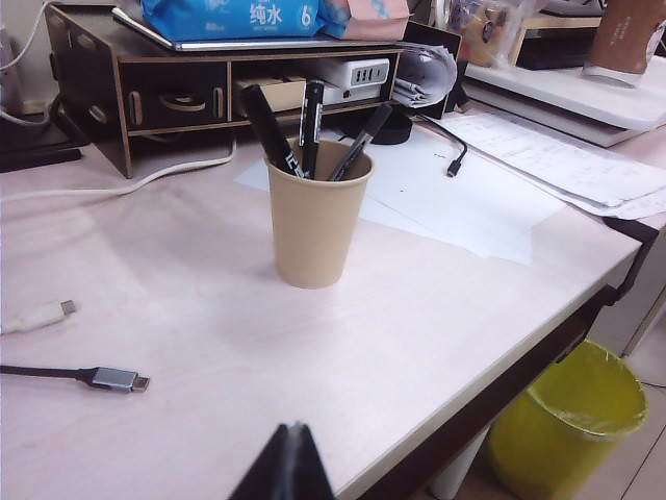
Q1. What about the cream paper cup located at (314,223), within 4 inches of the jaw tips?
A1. Nope.

